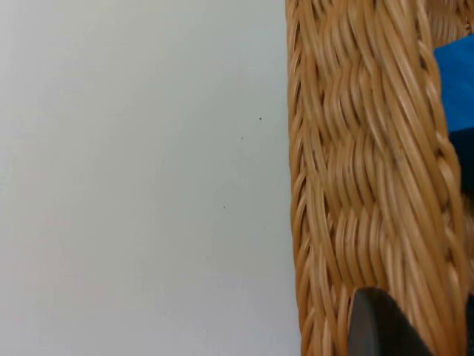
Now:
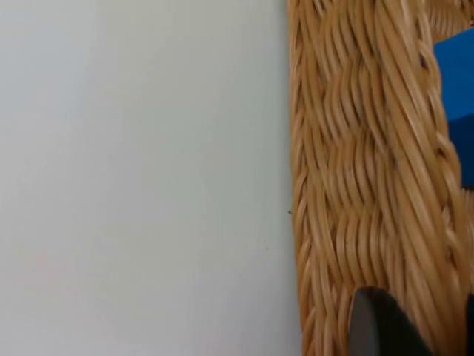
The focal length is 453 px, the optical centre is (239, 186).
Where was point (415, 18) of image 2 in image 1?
moved
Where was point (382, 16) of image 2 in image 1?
moved
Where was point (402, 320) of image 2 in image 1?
on the gripper
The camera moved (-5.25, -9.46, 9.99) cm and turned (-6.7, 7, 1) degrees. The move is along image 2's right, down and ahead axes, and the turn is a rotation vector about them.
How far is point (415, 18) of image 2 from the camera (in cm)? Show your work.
Same point in image 1: it moved, so can't triangulate
Depth ≈ 14.4 cm
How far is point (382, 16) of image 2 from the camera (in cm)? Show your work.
Same point in image 1: it moved, so can't triangulate
Depth ≈ 14.9 cm
